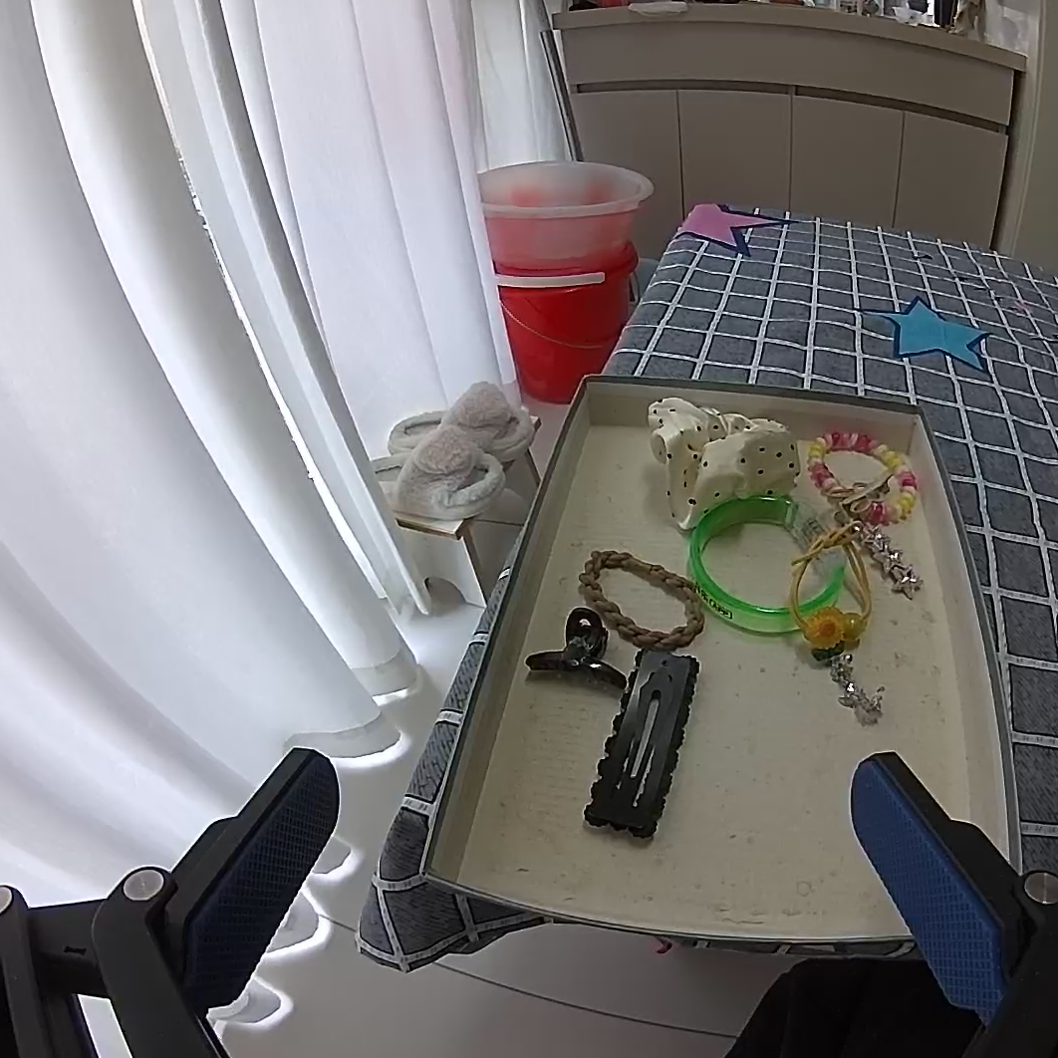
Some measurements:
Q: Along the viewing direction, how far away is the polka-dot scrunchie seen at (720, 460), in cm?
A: 27.8 cm
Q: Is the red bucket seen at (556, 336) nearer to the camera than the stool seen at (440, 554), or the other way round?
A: The stool
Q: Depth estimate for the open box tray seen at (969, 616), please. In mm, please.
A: 241 mm
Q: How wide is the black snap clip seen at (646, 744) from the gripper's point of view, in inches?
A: 1.1 in
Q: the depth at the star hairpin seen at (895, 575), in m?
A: 0.281 m
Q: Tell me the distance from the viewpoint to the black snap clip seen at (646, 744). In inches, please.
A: 9.3 in
